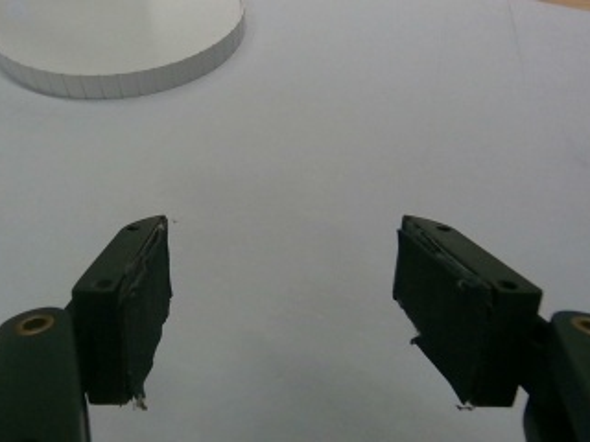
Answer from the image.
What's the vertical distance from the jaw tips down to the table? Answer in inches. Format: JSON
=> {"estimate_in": 2.0}
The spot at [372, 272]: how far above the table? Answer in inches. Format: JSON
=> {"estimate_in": 0.0}
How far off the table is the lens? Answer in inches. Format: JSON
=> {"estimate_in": 5.8}
